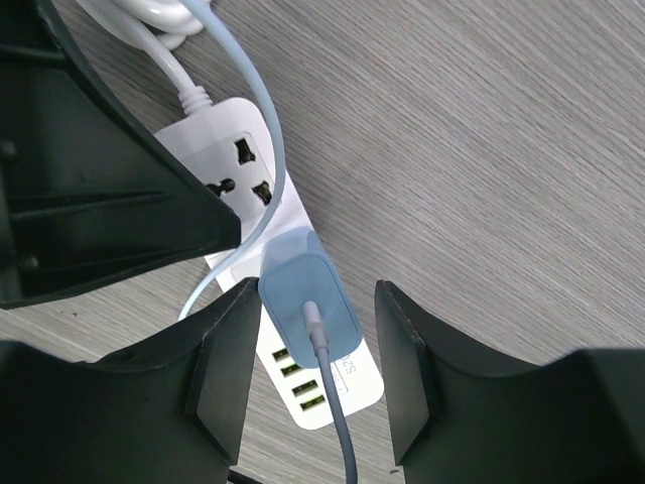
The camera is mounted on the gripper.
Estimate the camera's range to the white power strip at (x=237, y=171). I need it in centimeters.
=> Around 16.4 cm.
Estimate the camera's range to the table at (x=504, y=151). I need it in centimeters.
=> Around 20.5 cm.
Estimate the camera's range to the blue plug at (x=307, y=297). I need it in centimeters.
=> Around 13.5 cm.
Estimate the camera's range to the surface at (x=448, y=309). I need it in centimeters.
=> Around 22.3 cm.
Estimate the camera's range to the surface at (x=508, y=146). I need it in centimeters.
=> Around 20.4 cm.
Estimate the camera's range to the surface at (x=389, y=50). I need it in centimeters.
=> Around 18.7 cm.
